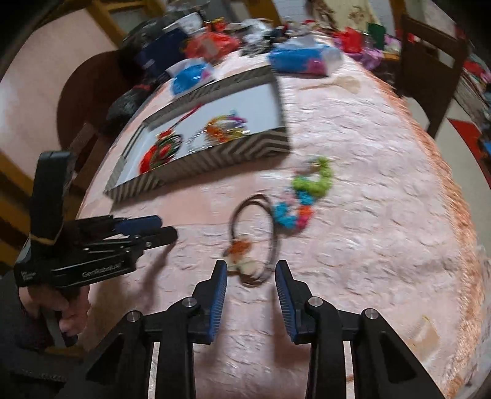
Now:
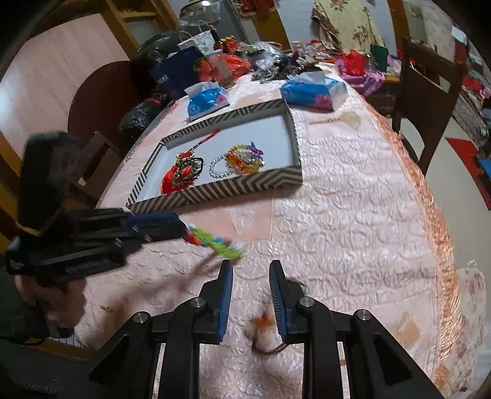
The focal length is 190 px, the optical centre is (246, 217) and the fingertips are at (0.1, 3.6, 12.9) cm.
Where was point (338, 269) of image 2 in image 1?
[340, 260]
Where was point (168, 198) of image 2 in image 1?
[141, 179]
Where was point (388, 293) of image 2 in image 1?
[403, 291]
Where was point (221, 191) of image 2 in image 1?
[196, 166]
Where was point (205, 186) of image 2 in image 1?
[178, 162]
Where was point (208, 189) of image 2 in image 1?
[182, 165]
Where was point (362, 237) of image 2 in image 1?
[369, 216]
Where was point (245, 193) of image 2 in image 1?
[222, 166]
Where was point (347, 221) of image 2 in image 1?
[349, 196]
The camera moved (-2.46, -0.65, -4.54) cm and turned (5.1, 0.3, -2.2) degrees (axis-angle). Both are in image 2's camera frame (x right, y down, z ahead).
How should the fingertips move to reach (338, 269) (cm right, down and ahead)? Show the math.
Same point in image 1: (340, 260)
Lens distortion: too large to triangulate
Depth by eye ≈ 17.2 cm
Right of the camera ≈ 9.3 cm
Down from the camera ≈ 5.3 cm
From the fingertips = (right, down, depth) − fingertips = (9.3, 5.3, 17.2) − (0.1, 3.6, 12.9) = (9.2, 1.7, 4.3) cm
Is that point where the fingertips would close? no
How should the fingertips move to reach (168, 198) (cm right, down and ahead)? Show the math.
Same point in image 1: (141, 179)
Lens distortion: too large to triangulate
Depth by eye ≈ 28.6 cm
Right of the camera ≈ -12.7 cm
Down from the camera ≈ -3.2 cm
From the fingertips = (right, down, depth) − fingertips = (-12.7, -3.2, 28.6) − (0.1, 3.6, 12.9) = (-12.8, -6.8, 15.7) cm
Is that point where the fingertips would close? no
